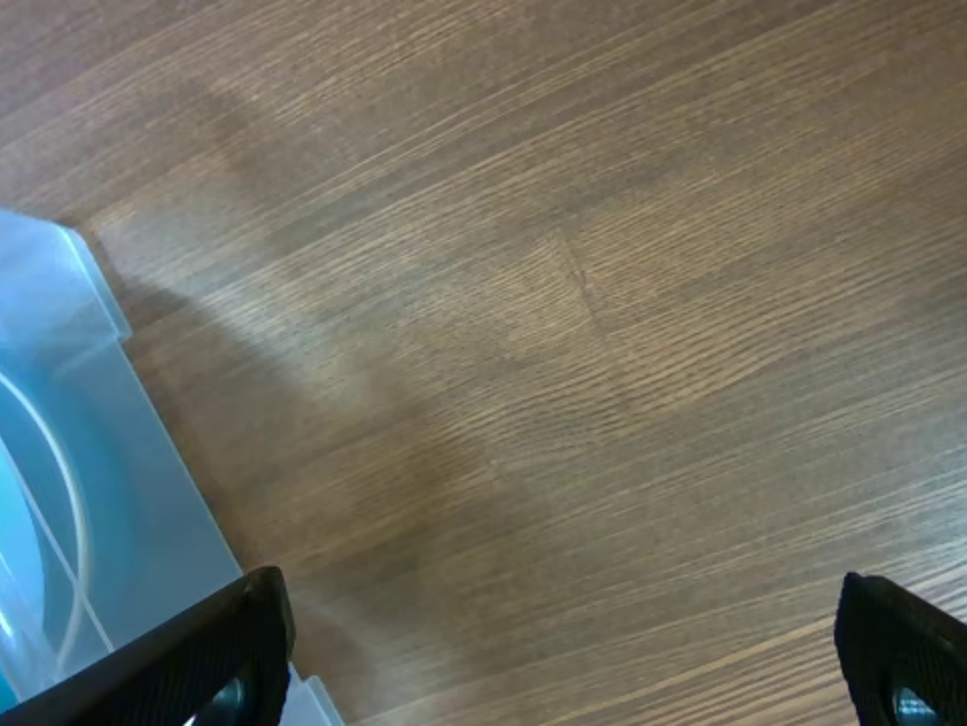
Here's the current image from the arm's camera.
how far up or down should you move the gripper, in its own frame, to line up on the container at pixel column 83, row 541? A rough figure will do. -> 11 centimeters down
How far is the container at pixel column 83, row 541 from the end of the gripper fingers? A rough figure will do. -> around 27 centimeters
